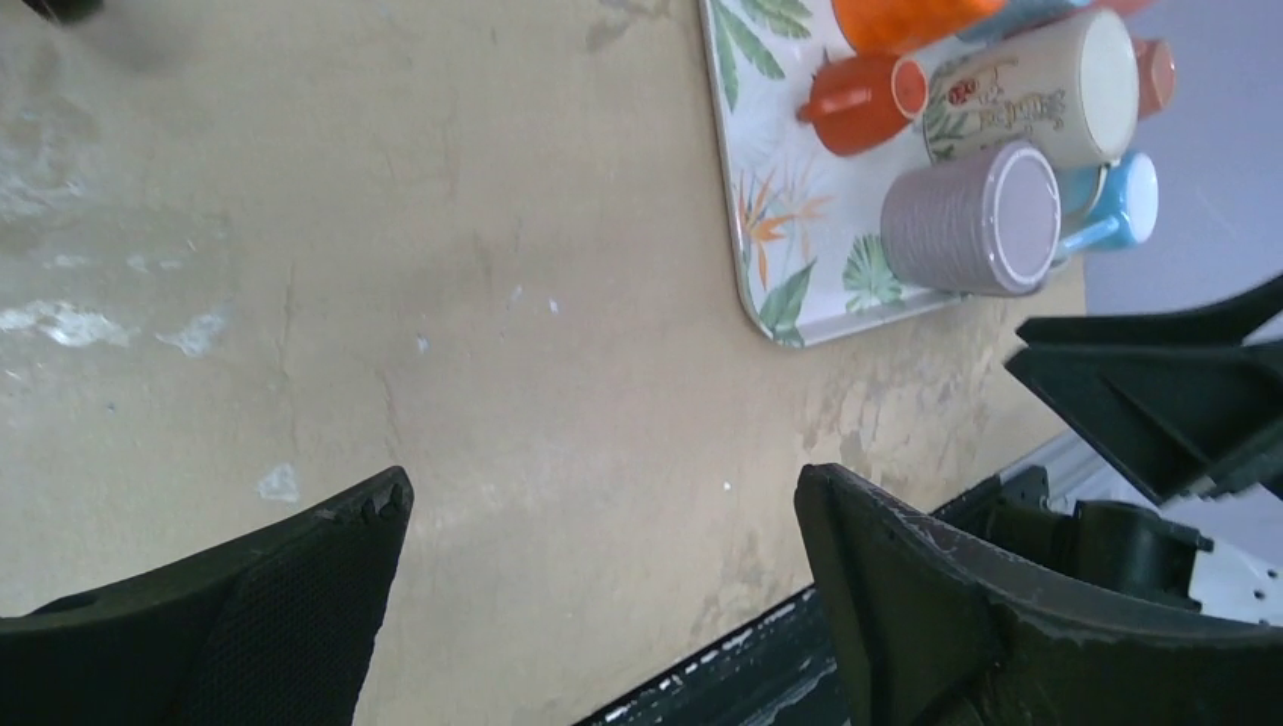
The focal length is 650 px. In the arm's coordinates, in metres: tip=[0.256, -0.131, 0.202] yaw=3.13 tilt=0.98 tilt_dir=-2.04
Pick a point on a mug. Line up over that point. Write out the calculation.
Mug: pixel (866, 102)
Going straight down, the gripper lands at: (412, 424)
Error right in the picture ≈ 0.259 m
Error up in the picture ≈ 0.195 m
Picture right, in the arm's axes = (cos(yaw), sin(yaw)) = (cos(3.13), sin(3.13)) = (-1.000, 0.012)
Picture up, in the arm's axes = (-sin(yaw), cos(yaw)) = (-0.012, -1.000)
Move = error right × picture right + error up × picture up = 0.259 × (-1.000, 0.012) + 0.195 × (-0.012, -1.000) = (-0.261, -0.192) m
Goal = tip + move = (0.256, -0.131) + (-0.261, -0.192) = (-0.005, -0.323) m
Length of the move = √((-0.261)² + (-0.192)²) = 0.324 m
Lined up before the move (within 0.02 m)? 0.324 ≥ 0.02, so no
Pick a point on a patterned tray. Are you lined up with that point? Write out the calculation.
Patterned tray: pixel (822, 291)
Going straight down, the gripper lands at: (412, 424)
Error right in the picture ≈ 0.273 m
Error up in the picture ≈ 0.082 m
Picture right, in the arm's axes = (cos(yaw), sin(yaw)) = (cos(3.13), sin(3.13)) = (-1.000, 0.012)
Picture up, in the arm's axes = (-sin(yaw), cos(yaw)) = (-0.012, -1.000)
Move = error right × picture right + error up × picture up = 0.273 × (-1.000, 0.012) + 0.082 × (-0.012, -1.000) = (-0.274, -0.079) m
Goal = tip + move = (0.256, -0.131) + (-0.274, -0.079) = (-0.018, -0.210) m
Length of the move = √((-0.274)² + (-0.079)²) = 0.285 m
Lined up (within 0.02 m)? 0.285 ≥ 0.02, so no
